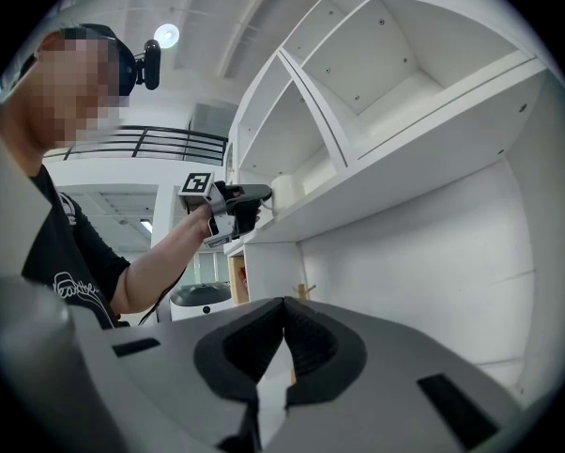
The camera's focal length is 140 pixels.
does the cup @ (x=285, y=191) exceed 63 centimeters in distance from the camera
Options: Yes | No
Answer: No
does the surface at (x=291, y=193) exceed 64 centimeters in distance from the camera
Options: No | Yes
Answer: No
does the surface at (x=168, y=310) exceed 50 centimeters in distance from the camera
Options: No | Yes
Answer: Yes
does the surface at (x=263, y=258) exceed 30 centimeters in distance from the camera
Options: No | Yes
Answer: Yes
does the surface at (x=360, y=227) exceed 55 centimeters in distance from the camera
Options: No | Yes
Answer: No
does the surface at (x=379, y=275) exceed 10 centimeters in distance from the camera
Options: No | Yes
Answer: Yes
